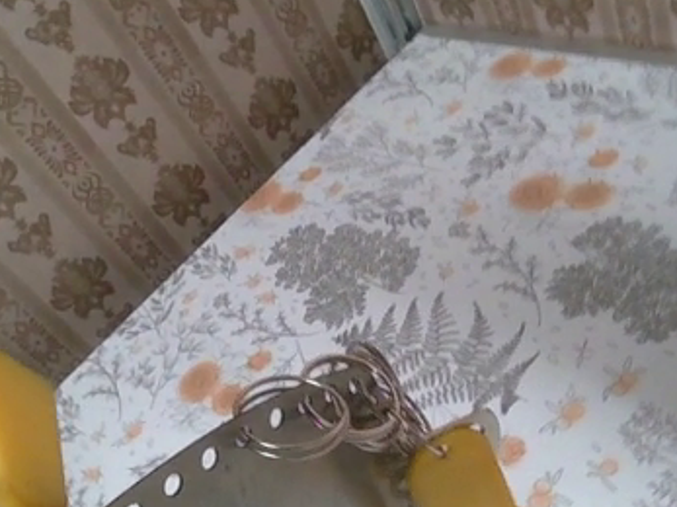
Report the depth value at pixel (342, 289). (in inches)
24.3 inches
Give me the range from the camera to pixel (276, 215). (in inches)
28.7 inches
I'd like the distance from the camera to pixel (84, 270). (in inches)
30.0 inches
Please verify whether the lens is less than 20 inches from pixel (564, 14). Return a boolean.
false
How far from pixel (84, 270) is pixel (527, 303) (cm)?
45.2 centimeters
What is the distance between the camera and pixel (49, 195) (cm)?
71.6 centimeters
